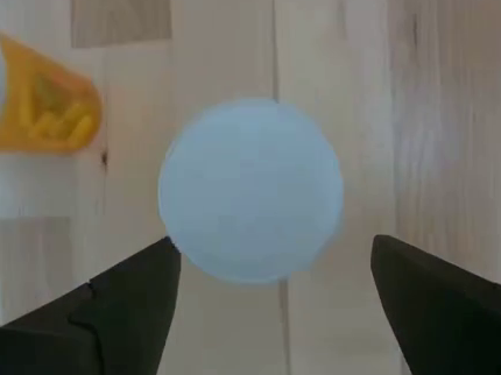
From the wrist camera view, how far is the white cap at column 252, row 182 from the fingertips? about 28 mm
